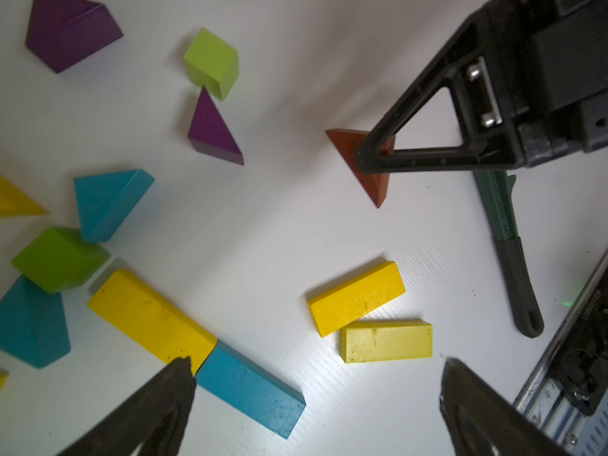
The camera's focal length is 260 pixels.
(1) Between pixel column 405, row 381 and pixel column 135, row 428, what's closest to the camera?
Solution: Pretty sure it's pixel column 135, row 428.
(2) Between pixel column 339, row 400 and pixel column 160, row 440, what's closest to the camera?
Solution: Pretty sure it's pixel column 160, row 440.
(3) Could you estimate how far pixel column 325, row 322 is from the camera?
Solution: 22.1 cm.
